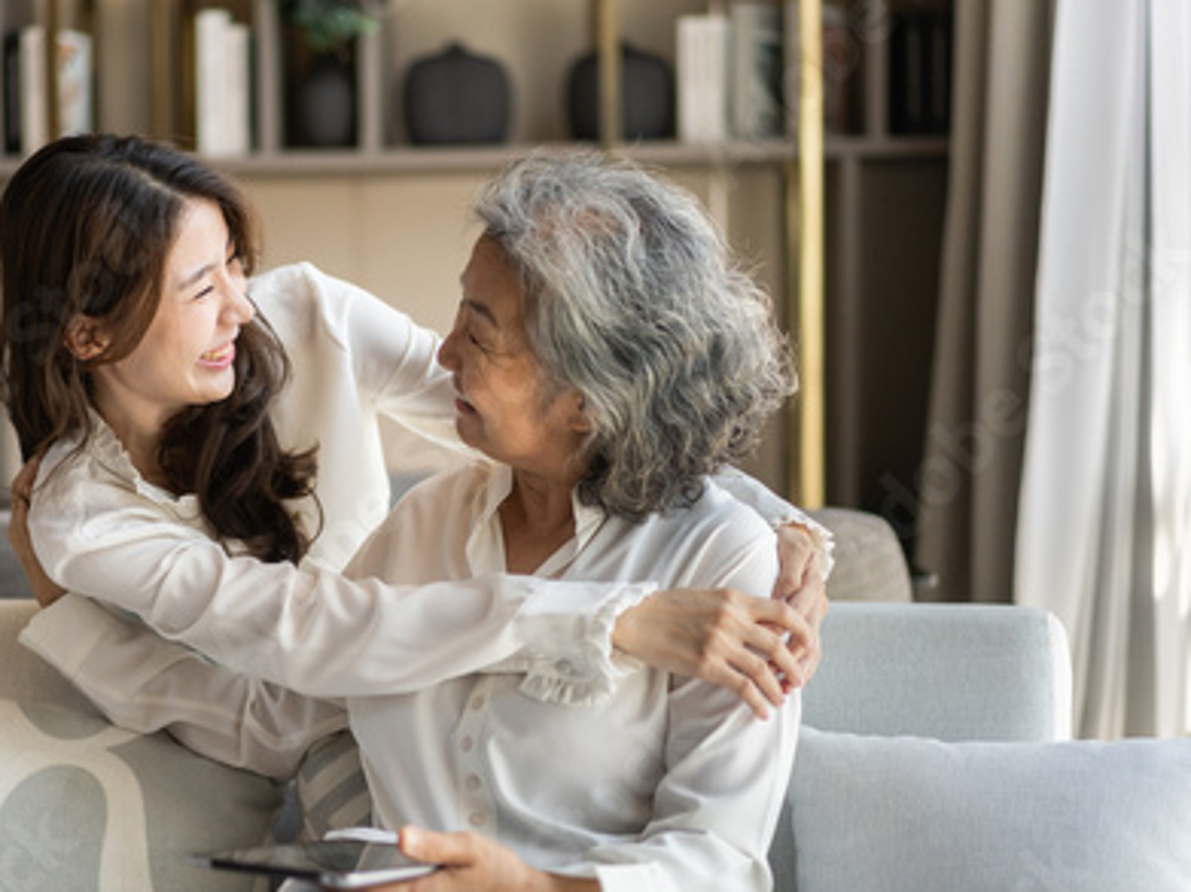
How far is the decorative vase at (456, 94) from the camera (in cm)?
445.7
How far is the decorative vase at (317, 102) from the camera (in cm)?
449.2
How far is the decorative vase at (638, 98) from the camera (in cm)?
443.8
